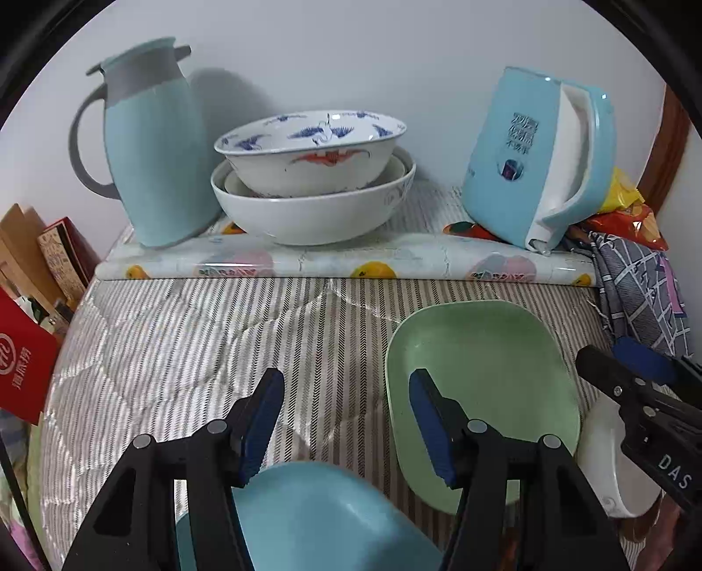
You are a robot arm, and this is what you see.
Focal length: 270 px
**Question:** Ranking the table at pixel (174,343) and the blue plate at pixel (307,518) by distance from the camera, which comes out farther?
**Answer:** The table

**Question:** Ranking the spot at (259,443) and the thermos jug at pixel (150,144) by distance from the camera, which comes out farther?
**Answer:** The thermos jug at pixel (150,144)

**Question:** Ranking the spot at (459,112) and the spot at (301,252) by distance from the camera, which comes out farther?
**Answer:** The spot at (459,112)

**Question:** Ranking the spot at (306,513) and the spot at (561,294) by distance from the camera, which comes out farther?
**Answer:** The spot at (561,294)

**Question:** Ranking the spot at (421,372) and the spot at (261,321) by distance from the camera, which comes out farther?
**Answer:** The spot at (261,321)

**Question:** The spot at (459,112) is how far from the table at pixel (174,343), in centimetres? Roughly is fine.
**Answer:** About 42 cm

